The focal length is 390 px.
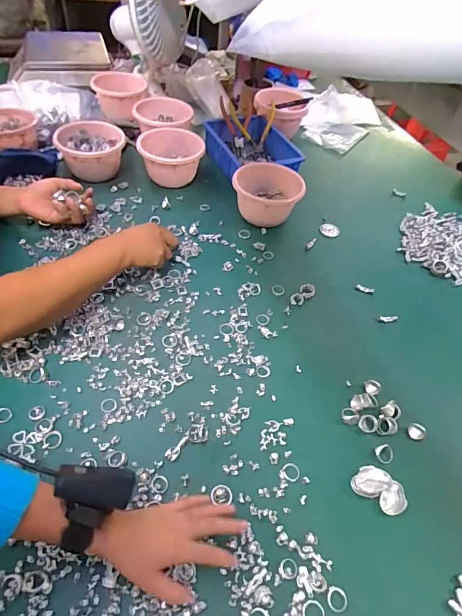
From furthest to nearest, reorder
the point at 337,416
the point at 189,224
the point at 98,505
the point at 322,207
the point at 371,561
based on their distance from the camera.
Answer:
the point at 322,207
the point at 189,224
the point at 337,416
the point at 371,561
the point at 98,505

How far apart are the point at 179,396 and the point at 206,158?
685 mm

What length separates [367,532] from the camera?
1.552 feet

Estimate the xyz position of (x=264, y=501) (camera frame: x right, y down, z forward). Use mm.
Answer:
(41, 241, 485)

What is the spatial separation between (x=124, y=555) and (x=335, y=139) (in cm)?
110.4

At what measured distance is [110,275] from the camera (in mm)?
618

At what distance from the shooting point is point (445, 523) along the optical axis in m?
0.491

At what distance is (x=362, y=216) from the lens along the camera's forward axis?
906 millimetres

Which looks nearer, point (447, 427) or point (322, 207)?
point (447, 427)

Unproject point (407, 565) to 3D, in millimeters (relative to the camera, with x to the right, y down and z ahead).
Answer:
(206, 301, 454)

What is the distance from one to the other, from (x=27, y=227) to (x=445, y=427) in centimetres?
82.8

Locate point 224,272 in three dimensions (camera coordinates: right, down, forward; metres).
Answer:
(-0.013, -0.068, 0.744)

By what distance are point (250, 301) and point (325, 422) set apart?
24.6 cm

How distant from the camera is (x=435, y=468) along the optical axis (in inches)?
21.25

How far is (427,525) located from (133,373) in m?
0.439

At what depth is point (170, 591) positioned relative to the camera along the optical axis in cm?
38.2

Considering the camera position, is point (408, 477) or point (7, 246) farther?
point (7, 246)

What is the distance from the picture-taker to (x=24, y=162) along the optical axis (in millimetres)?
838

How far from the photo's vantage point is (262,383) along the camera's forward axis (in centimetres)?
59.3

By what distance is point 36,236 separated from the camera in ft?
2.450

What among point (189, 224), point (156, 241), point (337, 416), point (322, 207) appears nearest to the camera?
point (337, 416)

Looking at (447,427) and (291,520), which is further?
(447,427)

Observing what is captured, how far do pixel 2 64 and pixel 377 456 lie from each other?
1.488 m
